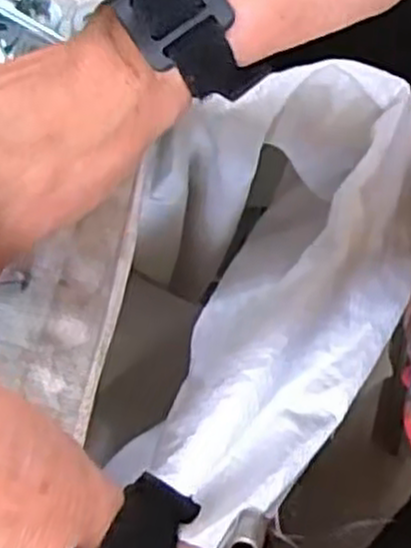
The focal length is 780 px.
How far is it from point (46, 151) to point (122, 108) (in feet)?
0.098

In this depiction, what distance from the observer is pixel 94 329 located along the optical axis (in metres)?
0.376

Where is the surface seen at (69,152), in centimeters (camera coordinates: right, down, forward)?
(-4.6, -4.1, 26.6)

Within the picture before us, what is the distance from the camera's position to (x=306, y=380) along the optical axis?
433mm

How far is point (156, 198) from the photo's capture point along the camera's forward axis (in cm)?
47.4

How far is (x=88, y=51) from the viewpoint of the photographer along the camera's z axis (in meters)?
0.274

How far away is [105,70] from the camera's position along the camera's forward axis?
27.0 cm

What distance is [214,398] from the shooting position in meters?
0.396

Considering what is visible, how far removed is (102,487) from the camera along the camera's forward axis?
247 mm

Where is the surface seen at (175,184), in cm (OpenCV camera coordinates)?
(-1.8, -5.5, 47.4)

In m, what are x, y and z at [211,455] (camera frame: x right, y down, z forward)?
(0.004, 0.085, 0.396)

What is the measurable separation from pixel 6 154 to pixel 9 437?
0.293 feet

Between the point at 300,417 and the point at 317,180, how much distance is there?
0.137m

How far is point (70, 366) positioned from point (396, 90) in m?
0.206

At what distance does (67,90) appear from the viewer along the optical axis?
0.268 m

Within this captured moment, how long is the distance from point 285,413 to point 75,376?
0.406ft

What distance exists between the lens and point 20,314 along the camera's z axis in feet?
1.191

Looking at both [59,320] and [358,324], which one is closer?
[59,320]

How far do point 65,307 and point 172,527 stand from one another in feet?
0.472
